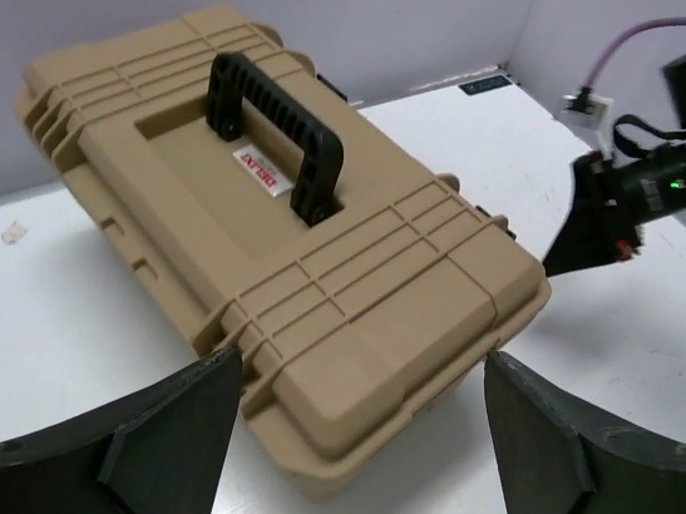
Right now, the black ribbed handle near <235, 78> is 31.5 cm from the gripper tips.
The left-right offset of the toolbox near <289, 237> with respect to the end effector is 6.2 cm to the left.
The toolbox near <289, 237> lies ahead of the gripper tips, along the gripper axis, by 18.8 cm.
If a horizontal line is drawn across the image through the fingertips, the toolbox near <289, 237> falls above it.
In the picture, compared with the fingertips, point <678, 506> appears lower.
